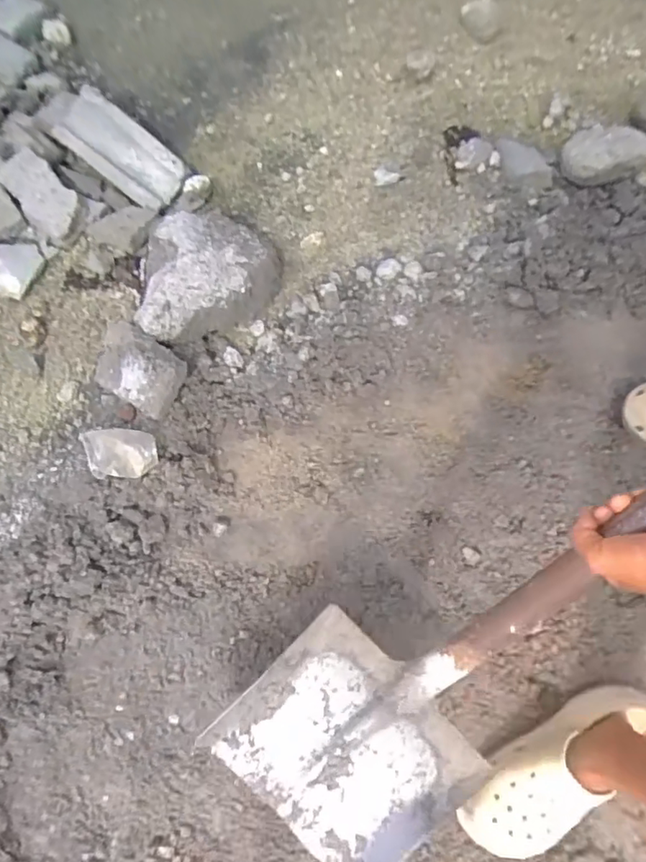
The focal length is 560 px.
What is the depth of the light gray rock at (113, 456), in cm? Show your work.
Opposite edges: (85, 453), (158, 453)
True span ≈ 9.7 cm
Span in pixels = 158 - 85 = 73 px
Depth = focal length · true span / span in pixels = 560 · 9.7 / 73 = 74.4 cm
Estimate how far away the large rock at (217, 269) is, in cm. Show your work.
Opposite edges: (144, 273), (281, 273)
True span ≈ 20.1 cm
Span in pixels = 281 - 144 = 137 px
Depth = focal length · true span / span in pixels = 560 · 20.1 / 137 = 82.2 cm
